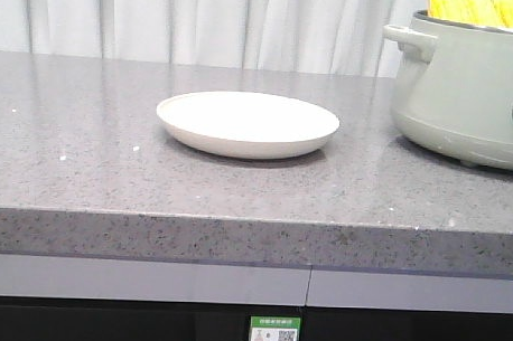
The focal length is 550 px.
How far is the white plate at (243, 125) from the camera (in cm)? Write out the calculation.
Actual size ~ 18.4 cm
Edges: (164, 125), (338, 125)
Apparent size = 338 - 164 = 174 px
Depth = focal length * actual size / apparent size = 550 * 18.4 / 174 = 58.2 cm
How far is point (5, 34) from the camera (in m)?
0.964
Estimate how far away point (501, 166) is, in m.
0.540
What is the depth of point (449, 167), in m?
0.568
